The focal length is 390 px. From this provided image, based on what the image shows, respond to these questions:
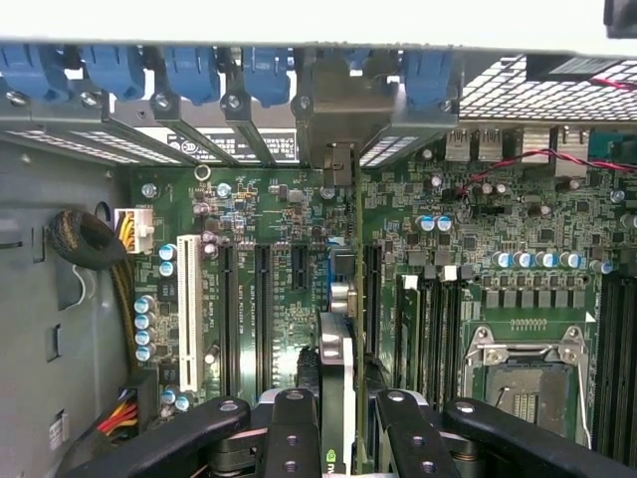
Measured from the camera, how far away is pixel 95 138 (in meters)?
0.14

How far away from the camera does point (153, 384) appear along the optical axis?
0.716 ft

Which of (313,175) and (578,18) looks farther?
(313,175)

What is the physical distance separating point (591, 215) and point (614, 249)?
0.082 feet

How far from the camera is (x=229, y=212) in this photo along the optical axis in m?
0.22

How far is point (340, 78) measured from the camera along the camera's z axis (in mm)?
111

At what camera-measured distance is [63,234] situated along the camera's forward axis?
0.16 metres

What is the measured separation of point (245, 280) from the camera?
225mm

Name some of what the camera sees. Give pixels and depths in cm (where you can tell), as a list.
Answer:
- gpu (337, 344)
- motherboard (269, 198): 22.2 cm

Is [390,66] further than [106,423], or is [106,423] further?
[106,423]

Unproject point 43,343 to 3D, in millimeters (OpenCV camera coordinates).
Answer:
(-113, 41, 159)

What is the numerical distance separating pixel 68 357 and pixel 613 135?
11.91 inches

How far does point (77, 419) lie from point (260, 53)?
183mm

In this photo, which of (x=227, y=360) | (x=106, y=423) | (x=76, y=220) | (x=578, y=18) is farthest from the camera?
(x=227, y=360)

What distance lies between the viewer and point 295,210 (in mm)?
223

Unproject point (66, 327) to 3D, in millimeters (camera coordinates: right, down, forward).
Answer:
(-113, 37, 174)

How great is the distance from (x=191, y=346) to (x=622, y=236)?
25.8 centimetres

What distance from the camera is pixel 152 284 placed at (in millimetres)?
222
